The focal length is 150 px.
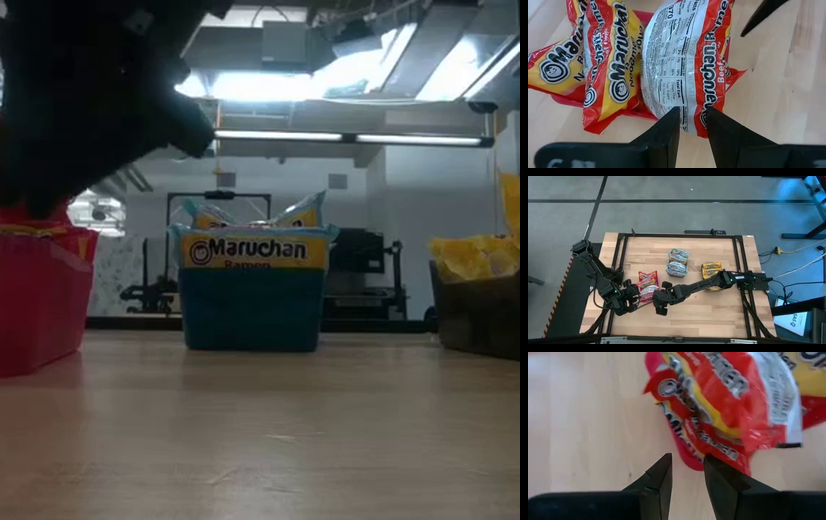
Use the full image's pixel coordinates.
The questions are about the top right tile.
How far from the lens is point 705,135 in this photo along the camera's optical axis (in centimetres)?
10.6

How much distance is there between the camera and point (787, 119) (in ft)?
0.733

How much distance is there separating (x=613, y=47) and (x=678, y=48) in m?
0.061

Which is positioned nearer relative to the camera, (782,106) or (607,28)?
(607,28)

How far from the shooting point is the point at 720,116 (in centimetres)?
8.7

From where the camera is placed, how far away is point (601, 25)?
0.463ft

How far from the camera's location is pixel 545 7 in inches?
10.11

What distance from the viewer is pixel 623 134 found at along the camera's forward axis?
0.210 m

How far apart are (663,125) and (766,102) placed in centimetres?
21.0

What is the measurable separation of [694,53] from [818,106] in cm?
24.6

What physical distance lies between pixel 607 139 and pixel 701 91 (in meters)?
0.169

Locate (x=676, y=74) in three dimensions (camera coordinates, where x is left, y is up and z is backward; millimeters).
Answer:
(1, 8, -109)

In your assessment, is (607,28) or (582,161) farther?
(607,28)

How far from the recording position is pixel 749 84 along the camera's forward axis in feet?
0.770

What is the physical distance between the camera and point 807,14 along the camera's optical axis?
273 mm

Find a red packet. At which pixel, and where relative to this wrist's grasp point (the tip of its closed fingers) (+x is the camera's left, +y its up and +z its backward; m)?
(686, 61), offset (0.004, 0.037, 0.003)

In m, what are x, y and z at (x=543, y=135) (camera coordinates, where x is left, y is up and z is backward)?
(0.186, -0.069, -0.205)
